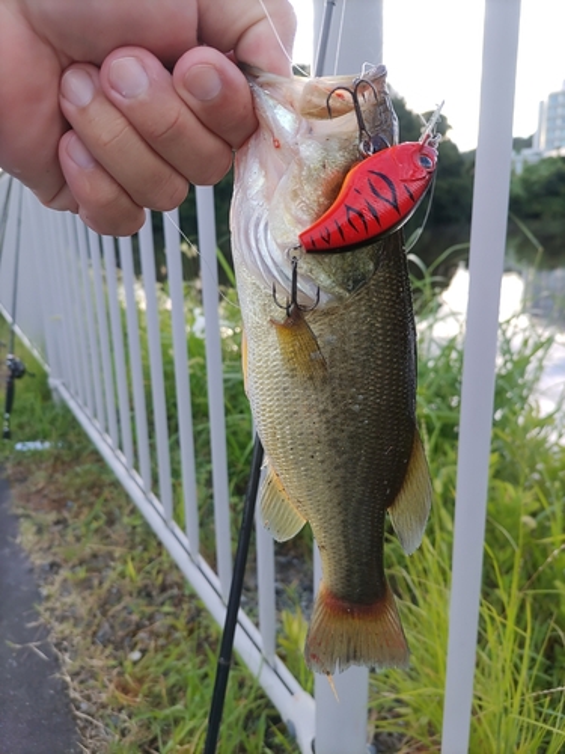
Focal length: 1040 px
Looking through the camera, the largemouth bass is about 15.7 inches away.
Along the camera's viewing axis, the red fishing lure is 13.0 inches out.
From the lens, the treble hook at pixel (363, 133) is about 14.7 inches away.
